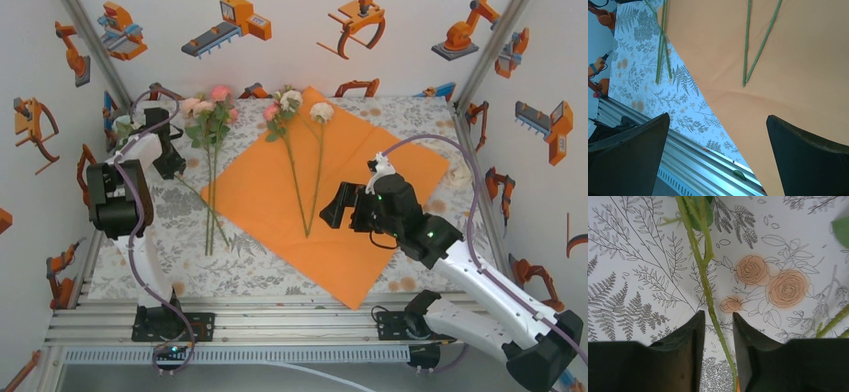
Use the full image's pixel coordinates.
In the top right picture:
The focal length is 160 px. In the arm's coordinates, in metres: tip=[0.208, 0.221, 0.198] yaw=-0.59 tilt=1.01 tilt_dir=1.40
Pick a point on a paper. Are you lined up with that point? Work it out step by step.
Paper: pixel (800, 61)
Spot straight below the gripper: (772, 109)
Gap right in the picture: about 0.048 m
Gap up in the picture: about 0.084 m
Picture right, in the arm's axes = (cos(yaw), sin(yaw)) = (cos(-0.59), sin(-0.59)) = (0.831, -0.556)
Picture up, in the arm's axes = (-sin(yaw), cos(yaw)) = (0.556, 0.831)
Move = gap right * picture right + gap up * picture up = 0.048 * (0.831, -0.556) + 0.084 * (0.556, 0.831) = (0.087, 0.043) m
Target = tip + move = (0.208, 0.221) + (0.087, 0.043) = (0.295, 0.264) m
Length of the move = sqrt(0.087^2 + 0.043^2) = 0.097 m
Lined up (within 0.02 m)? 0.097 >= 0.02, so no
